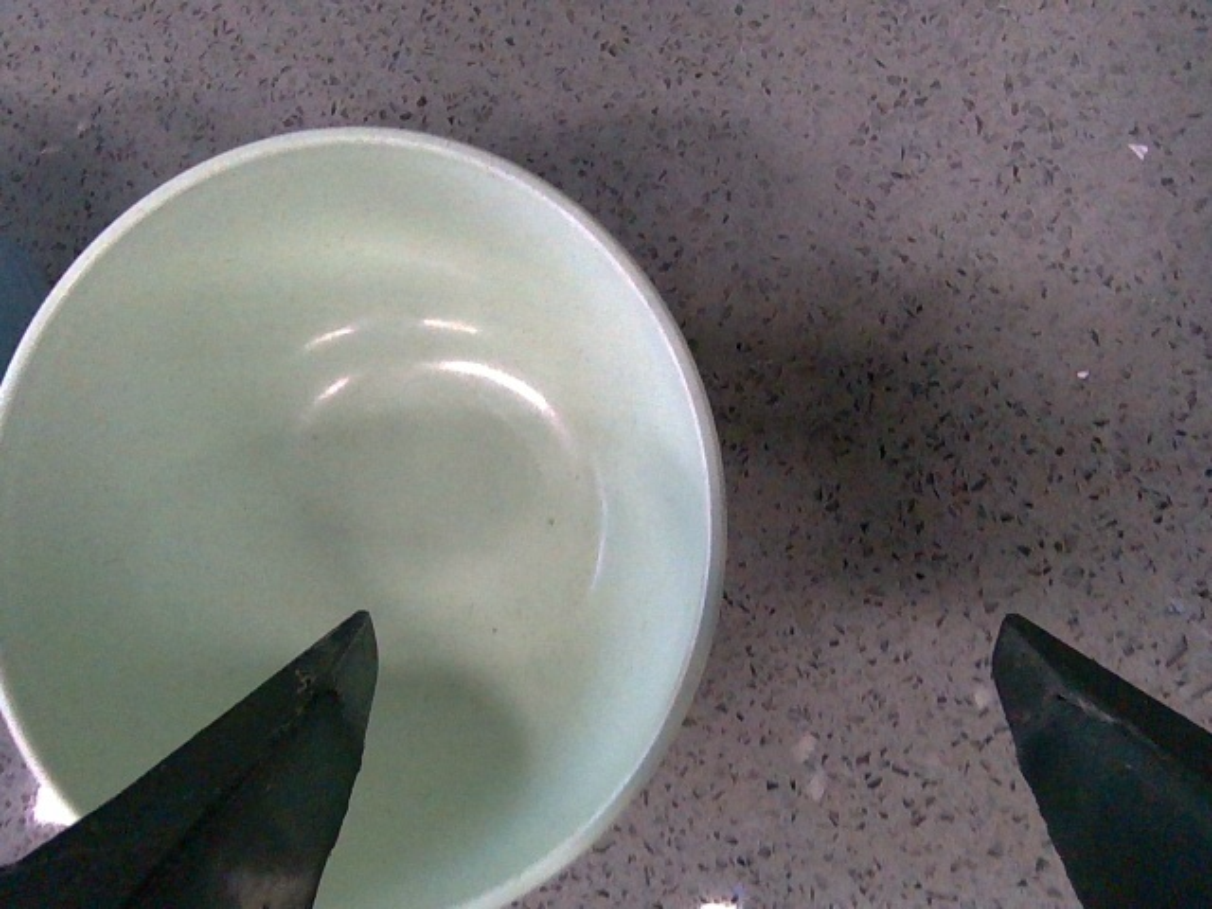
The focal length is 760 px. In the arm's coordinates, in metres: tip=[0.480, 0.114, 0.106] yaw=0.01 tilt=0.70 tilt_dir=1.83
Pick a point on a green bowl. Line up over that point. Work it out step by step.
Green bowl: at (355, 370)
Spot straight below the gripper: (674, 627)
Offset right in the picture ≈ -0.079 m
Offset up in the picture ≈ 0.054 m
Picture right, in the arm's axes = (cos(yaw), sin(yaw)) = (cos(0.01), sin(0.01)) = (1.000, 0.010)
Picture up, in the arm's axes = (-sin(yaw), cos(yaw)) = (-0.010, 1.000)
Move = offset right × picture right + offset up × picture up = -0.079 × (1.000, 0.010) + 0.054 × (-0.010, 1.000) = (-0.080, 0.053) m
New position = tip + move = (0.480, 0.114) + (-0.080, 0.053) = (0.400, 0.167) m
Length of the move = √((-0.080)² + 0.053²) = 0.096 m
Already lined up (within 0.02 m)? 0.096 ≥ 0.02, so no
